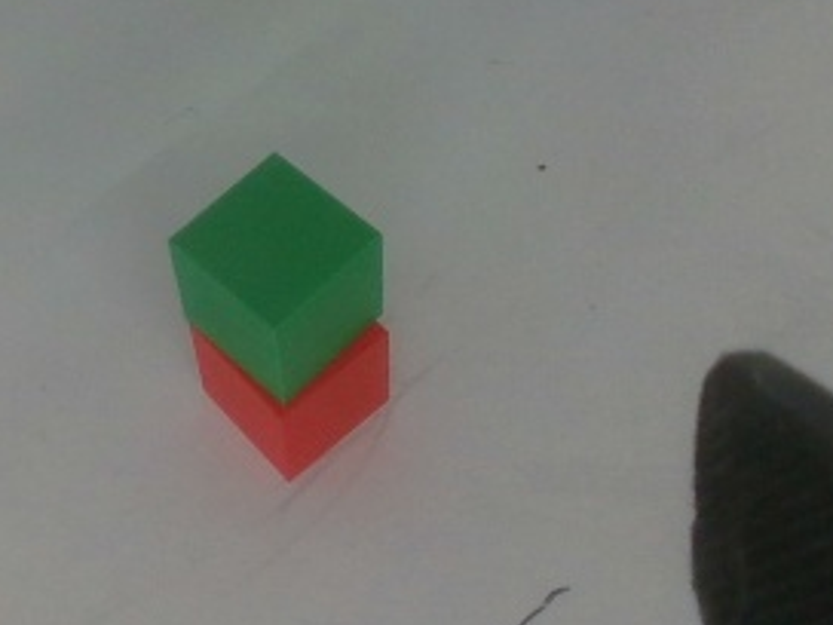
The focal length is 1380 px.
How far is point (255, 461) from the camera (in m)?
0.523
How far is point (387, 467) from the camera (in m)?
0.517
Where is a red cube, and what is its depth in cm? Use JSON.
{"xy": [298, 399], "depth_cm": 48.4}
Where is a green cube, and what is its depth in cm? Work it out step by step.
Pixel: (280, 268)
Edges: (213, 340), (347, 206)
Apparent size = √((347 - 213)² + (340 - 206)²) = 190 px
Real size ≈ 6.7 cm
Depth = focal length · real size / apparent size = 1380 · 6.7 / 190 = 48.7 cm
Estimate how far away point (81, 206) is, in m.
0.613
